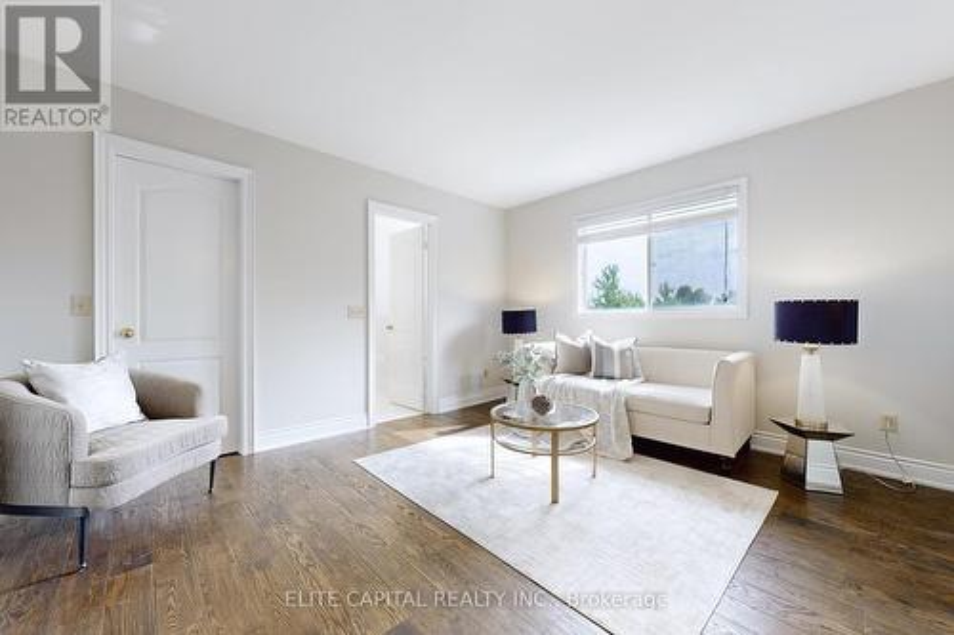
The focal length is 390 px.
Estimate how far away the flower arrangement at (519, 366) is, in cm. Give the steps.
Opposite edges: (501, 370), (546, 356)
Real size ≈ 32.1 cm
Apparent size = √((546 - 501)² + (370 - 356)²) = 47 px
Distance = focal length · real size / apparent size = 390 · 32.1 / 47 = 266.4 cm
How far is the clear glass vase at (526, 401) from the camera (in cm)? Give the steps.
Opposite edges: (528, 378), (523, 418)
Real size ≈ 27.0 cm
Apparent size = √((528 - 523)² + (418 - 378)²) = 40 px
Distance = focal length · real size / apparent size = 390 · 27.0 / 40 = 263.2 cm
